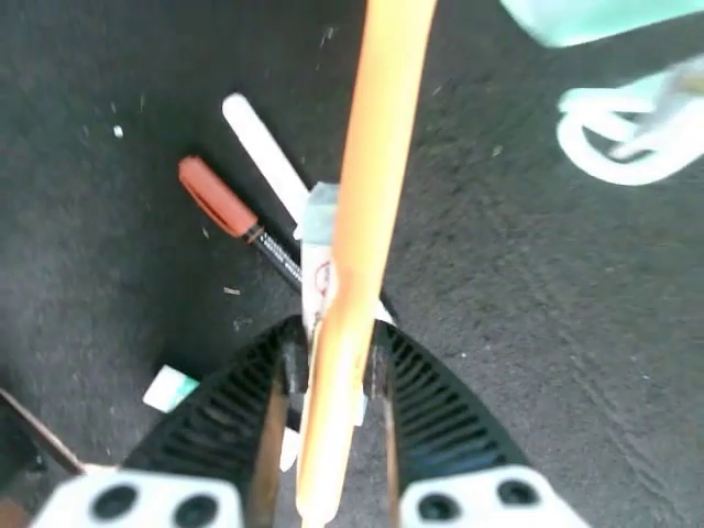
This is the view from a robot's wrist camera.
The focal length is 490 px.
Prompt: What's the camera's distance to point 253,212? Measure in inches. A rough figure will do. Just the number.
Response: 9

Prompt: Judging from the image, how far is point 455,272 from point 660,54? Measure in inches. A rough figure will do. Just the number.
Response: 6

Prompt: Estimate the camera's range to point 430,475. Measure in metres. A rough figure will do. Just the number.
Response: 0.08

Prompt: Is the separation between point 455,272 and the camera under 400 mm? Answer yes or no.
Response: Yes.

